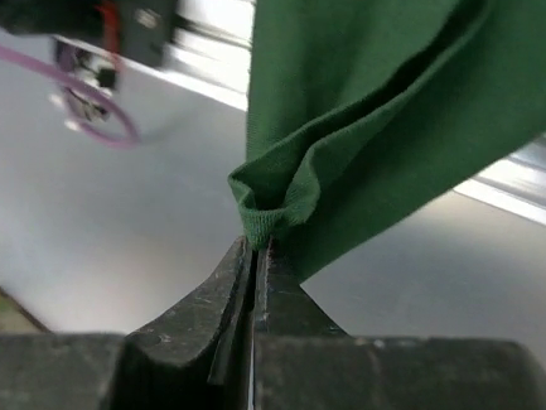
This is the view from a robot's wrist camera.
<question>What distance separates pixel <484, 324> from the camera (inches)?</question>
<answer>11.5 inches, roughly.</answer>
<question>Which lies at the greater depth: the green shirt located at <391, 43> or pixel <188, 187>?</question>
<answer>Pixel <188, 187> sits farther back.</answer>
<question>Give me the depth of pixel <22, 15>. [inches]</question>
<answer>About 13.2 inches.</answer>
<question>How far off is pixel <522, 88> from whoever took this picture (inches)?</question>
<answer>About 8.7 inches.</answer>
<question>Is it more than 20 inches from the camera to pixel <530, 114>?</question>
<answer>Nope</answer>
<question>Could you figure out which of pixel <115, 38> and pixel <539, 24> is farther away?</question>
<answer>Pixel <115, 38> is further away.</answer>
